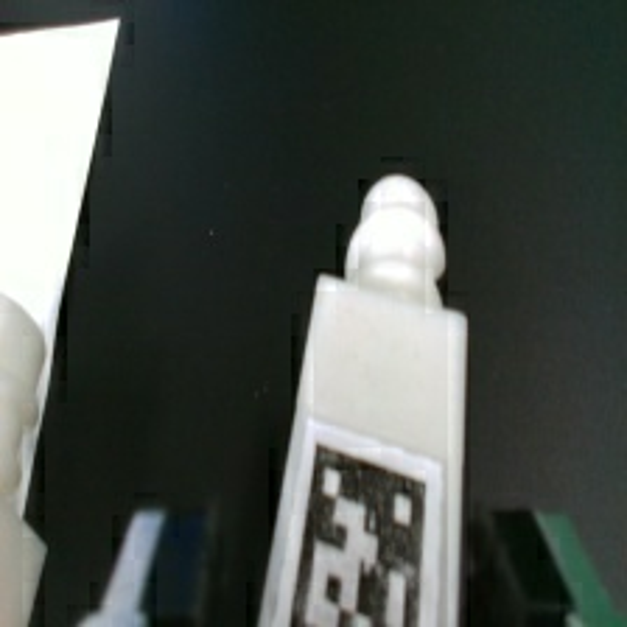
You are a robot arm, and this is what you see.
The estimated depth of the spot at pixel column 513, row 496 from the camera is 10.7 cm.
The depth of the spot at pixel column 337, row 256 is 13.5 cm.
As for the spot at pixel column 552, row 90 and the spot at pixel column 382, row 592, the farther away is the spot at pixel column 552, row 90.
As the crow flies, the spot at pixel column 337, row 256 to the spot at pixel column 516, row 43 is 9.0 cm.
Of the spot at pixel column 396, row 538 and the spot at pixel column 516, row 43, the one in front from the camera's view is the spot at pixel column 396, row 538.
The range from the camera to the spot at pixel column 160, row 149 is 15.6 cm.
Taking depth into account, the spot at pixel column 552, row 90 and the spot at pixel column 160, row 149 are 13.9 cm apart.
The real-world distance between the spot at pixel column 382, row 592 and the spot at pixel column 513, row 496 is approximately 5.2 cm.
